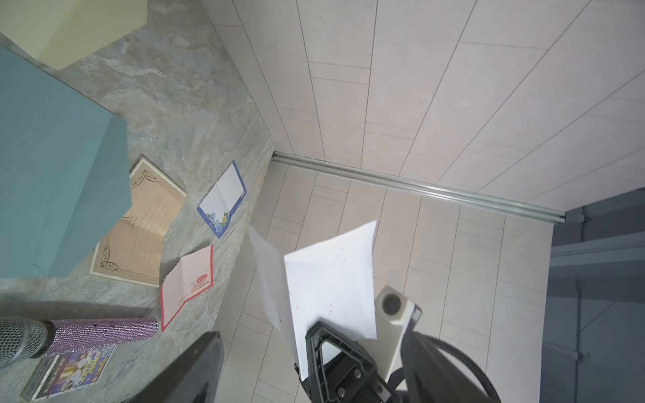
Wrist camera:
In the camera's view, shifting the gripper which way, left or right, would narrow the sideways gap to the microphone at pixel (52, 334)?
left
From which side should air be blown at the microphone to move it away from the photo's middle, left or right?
right
